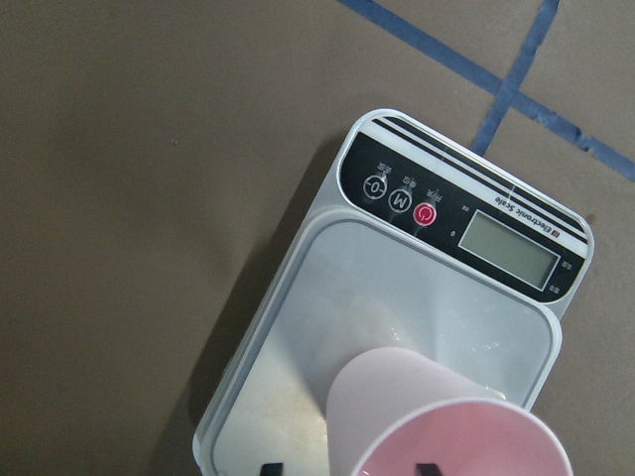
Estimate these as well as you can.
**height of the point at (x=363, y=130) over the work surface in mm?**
19 millimetres

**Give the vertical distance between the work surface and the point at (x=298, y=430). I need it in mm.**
33 millimetres

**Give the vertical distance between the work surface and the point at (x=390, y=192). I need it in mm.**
20 millimetres

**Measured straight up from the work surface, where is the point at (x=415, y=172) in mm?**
20 millimetres

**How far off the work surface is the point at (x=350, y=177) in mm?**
19 millimetres

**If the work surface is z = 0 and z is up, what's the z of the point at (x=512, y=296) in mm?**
36 millimetres

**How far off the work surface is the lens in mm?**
245 millimetres

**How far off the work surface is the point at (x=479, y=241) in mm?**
21 millimetres

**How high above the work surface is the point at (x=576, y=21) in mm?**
0 millimetres

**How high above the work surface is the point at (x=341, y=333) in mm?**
34 millimetres

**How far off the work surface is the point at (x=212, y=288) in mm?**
0 millimetres

